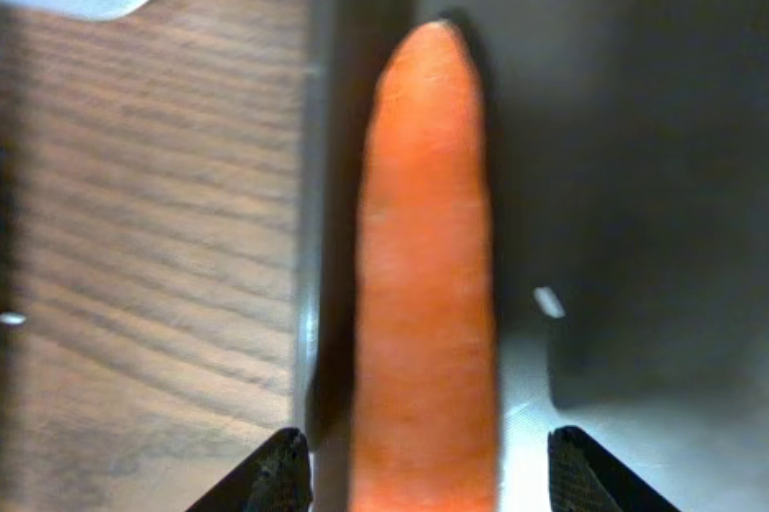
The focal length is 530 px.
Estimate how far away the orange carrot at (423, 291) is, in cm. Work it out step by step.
Real size ~ 2.4 cm
Edge pixels: (356, 290), (493, 293)
Apparent size = sqrt((493 - 356)**2 + (293 - 290)**2) = 137 px
Distance from the camera = focal length * real size / apparent size = 530 * 2.4 / 137 = 9.3 cm
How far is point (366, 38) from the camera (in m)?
0.096
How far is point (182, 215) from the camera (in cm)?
11.2
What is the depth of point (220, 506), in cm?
6.6
